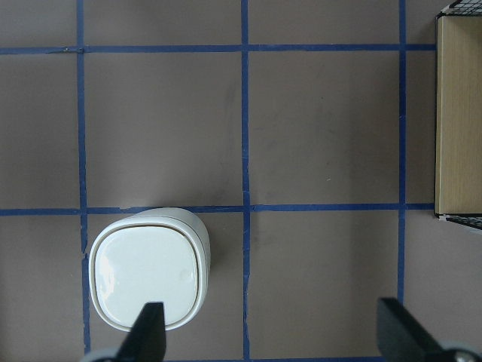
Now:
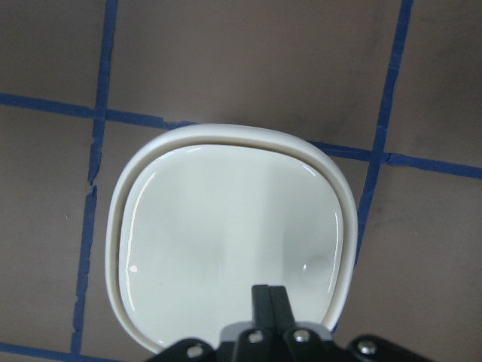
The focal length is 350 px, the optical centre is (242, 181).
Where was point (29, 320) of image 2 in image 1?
[56, 344]
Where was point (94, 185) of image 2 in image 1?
[85, 253]
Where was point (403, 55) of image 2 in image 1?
[248, 150]
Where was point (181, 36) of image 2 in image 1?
[123, 161]
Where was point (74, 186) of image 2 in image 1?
[74, 255]
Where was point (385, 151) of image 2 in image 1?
[251, 204]
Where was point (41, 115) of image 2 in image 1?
[50, 217]
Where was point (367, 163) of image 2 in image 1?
[242, 213]
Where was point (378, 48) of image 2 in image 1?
[233, 149]
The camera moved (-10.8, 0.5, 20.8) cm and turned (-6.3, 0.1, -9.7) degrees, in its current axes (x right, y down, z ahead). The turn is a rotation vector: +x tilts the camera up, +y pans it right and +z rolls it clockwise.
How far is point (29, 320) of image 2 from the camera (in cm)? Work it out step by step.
In image 1: (56, 344)
Lens distortion: small
Corrected for the turn = (56, 344) rotated by (6.3, -0.1, 9.7) degrees = (42, 268)
Parallax in y = 268 − 320 = -52 px
Pixels from centre = 268 − 181 = 87 px
Depth = (focal length × move down − pixels from centre × move ahead) / parallax = (350 × 0.5 − 87 × 20.8) / (-52) = (175 − 1809.6) / (-52) = -1634.6 / (-52) = 31.4 cm
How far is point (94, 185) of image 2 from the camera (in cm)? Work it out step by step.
In image 1: (85, 253)
Lens distortion: small
Corrected for the turn = (85, 253) rotated by (6.3, -0.1, 9.7) degrees = (80, 187)
Parallax in x = 80 − 94 = -14 px
Pixels from centre = 80 − 242 = -162 px
Depth = (focal length × move right − pixels from centre × move ahead) / parallax = (350 × (-10.8) − (-162) × 20.8) / (-14) = (-3780 − (-3369.6)) / (-14) = -410.4 / (-14) = 29.3 cm
